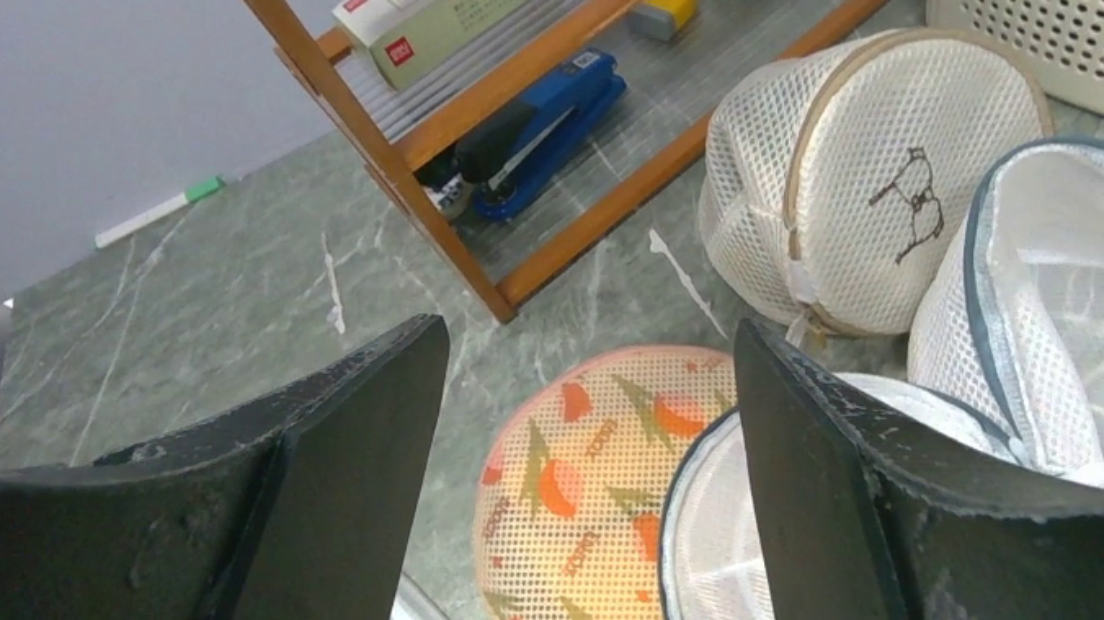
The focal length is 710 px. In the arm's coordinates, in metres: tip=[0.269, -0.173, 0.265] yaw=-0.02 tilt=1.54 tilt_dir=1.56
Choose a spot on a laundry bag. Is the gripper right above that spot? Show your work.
Laundry bag: at (858, 134)
Spot straight below the gripper: (711, 563)
Offset right in the image ~ 0.090 m
Offset up in the image ~ 0.167 m
Image right, in the arm's axes = (cos(yaw), sin(yaw)) = (cos(-0.02), sin(-0.02)) = (1.000, -0.020)
Image up, in the arm's axes = (-sin(yaw), cos(yaw)) = (0.020, 1.000)
Move = offset right * image right + offset up * image up = 0.090 * (1.000, -0.020) + 0.167 * (0.020, 1.000) = (0.093, 0.165) m
Goal = tip + move = (0.269, -0.173) + (0.093, 0.165) = (0.362, -0.008) m
Distance to move = sqrt(0.093**2 + 0.165**2) = 0.189 m
Lined up (within 0.02 m)? 0.189 >= 0.02, so no
